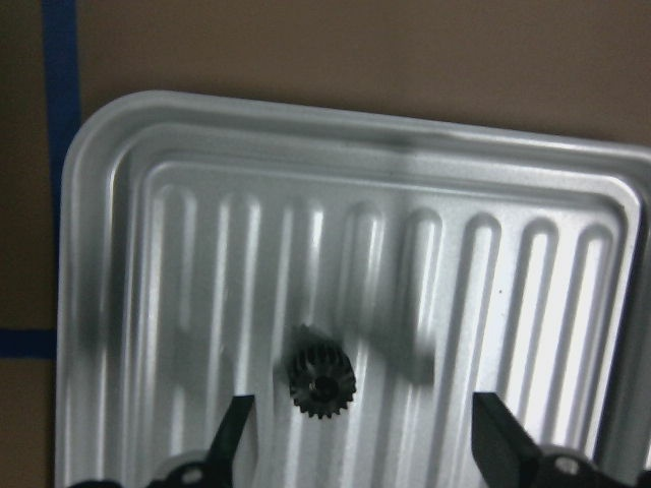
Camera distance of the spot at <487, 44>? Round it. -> 0.15 m, roughly.
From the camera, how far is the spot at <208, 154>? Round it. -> It's about 0.15 m away.
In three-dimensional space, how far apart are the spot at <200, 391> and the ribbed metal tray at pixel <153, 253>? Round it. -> approx 0.05 m
